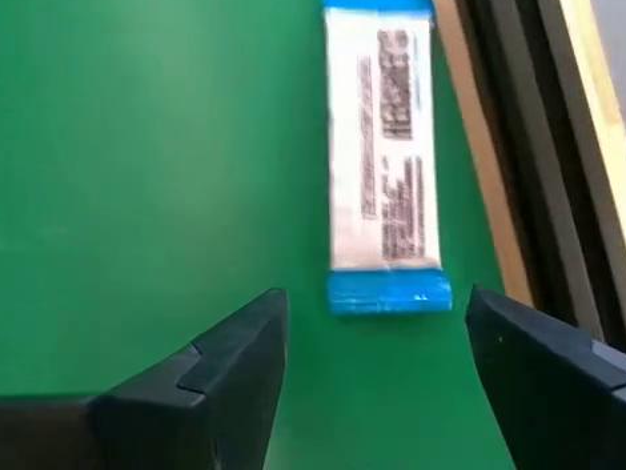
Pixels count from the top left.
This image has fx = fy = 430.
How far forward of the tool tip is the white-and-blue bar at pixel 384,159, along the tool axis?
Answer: 2.5 cm.
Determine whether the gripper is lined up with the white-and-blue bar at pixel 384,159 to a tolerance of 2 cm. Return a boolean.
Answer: False
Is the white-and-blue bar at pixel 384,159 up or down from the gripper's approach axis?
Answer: Up.
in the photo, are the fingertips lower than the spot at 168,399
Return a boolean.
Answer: False.
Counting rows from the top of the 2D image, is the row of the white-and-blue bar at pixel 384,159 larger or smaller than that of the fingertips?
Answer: Smaller.
